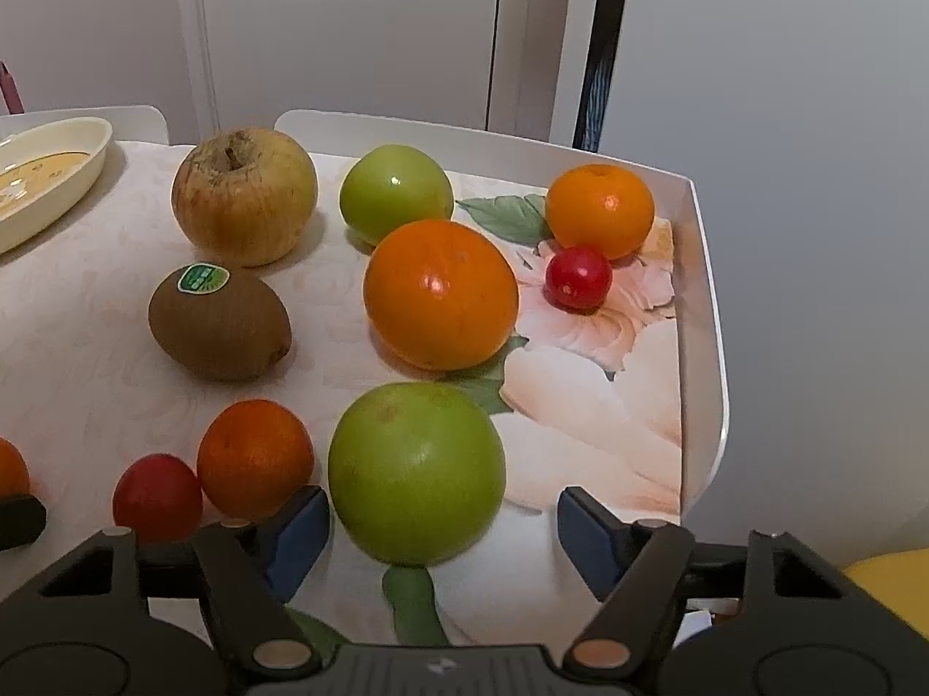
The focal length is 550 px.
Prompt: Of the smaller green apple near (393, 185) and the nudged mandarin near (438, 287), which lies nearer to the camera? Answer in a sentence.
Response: It's the nudged mandarin.

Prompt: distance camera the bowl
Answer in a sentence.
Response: The depth is 33.3 cm.

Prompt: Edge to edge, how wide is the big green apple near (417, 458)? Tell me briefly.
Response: Close to 4.9 cm.

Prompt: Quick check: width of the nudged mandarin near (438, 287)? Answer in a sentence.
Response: I'd estimate 5.8 cm.

